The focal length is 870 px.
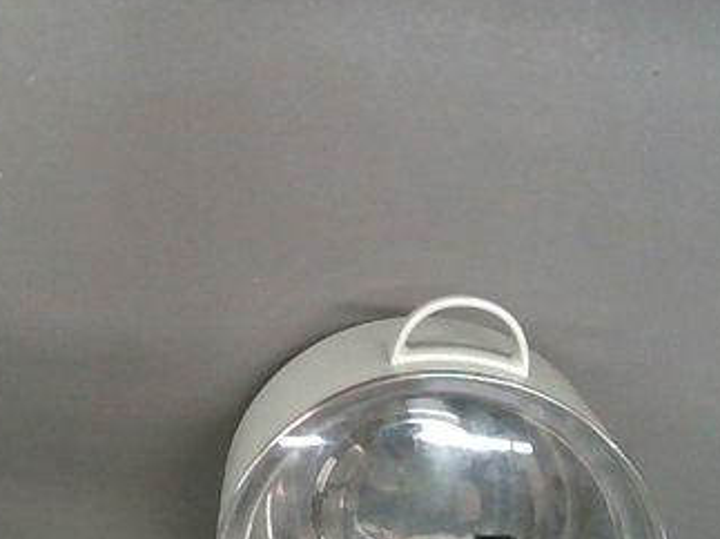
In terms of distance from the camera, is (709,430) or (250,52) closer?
(250,52)

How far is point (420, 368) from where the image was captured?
0.45 metres

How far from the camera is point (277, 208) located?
1.826 feet

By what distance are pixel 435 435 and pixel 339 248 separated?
13.3 centimetres

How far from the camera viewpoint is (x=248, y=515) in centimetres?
46.1

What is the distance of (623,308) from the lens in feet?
1.92

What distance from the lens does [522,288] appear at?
57.8cm

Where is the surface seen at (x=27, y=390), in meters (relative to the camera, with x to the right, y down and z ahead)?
(-0.225, 0.082, 0.563)

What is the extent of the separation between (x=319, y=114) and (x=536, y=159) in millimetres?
140

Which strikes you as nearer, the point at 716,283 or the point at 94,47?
the point at 94,47

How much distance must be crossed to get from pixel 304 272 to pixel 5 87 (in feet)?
0.74

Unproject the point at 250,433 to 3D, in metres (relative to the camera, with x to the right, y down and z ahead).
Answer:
(-0.064, 0.095, 0.500)

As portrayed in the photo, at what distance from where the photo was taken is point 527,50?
0.55 m

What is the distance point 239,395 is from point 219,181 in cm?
14.4

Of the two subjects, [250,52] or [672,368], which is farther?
[672,368]

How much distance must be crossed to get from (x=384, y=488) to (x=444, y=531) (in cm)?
5.0

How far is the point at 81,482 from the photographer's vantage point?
0.58 meters

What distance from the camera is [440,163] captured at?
56.0 cm

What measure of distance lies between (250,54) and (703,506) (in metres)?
0.43

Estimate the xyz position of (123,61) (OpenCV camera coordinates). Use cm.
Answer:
(-15.0, -13.3, 53.3)

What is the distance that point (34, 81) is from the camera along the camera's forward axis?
53.1 cm
